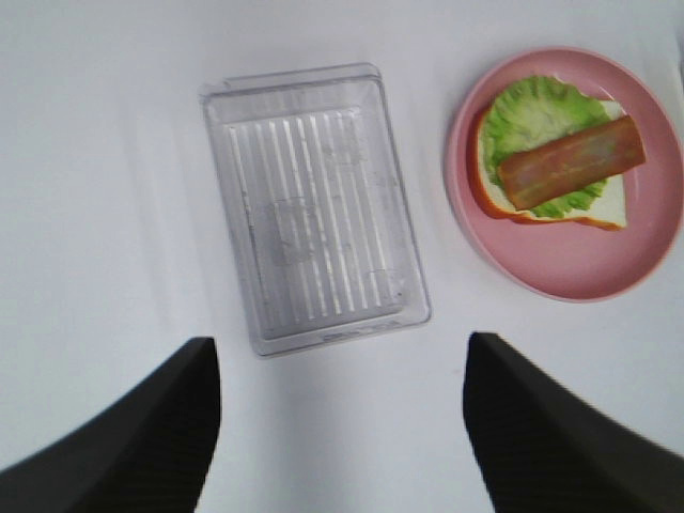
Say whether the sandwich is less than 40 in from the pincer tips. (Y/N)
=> Y.
